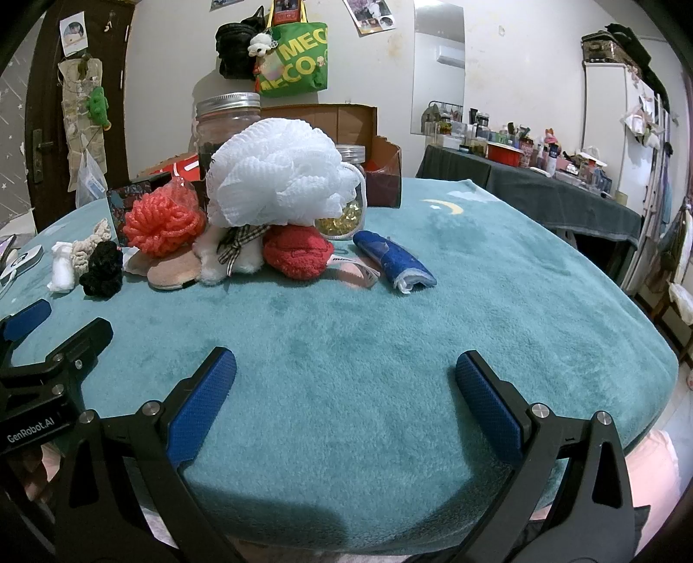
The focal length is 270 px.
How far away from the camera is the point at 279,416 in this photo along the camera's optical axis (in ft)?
0.287

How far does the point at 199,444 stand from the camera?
0.068 metres

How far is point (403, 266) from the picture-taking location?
6.09 inches

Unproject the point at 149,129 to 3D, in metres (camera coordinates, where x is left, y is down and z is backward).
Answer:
(1.172, -0.883, -1.103)

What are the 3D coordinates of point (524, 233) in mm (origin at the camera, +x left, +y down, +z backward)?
(-216, -51, -264)

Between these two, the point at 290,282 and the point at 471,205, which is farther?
the point at 471,205

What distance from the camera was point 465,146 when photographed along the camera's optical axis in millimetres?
1080

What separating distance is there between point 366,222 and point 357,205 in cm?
4.4

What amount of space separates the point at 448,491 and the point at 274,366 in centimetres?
8.6

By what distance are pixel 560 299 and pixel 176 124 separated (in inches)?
67.65

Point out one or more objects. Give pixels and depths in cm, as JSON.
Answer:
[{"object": "checked bow", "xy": [232, 256], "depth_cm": 15.7}, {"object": "white bath pouf", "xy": [277, 176], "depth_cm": 12.6}, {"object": "folded blue cloth", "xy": [392, 262], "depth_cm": 16.2}]

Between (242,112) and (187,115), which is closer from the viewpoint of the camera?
(242,112)

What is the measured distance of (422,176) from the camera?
1309 millimetres

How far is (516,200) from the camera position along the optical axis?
2.384ft

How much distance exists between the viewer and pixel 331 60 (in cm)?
101.1

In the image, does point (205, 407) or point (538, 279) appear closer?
point (205, 407)

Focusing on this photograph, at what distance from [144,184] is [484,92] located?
1.595 metres

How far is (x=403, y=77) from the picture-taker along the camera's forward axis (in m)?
1.058
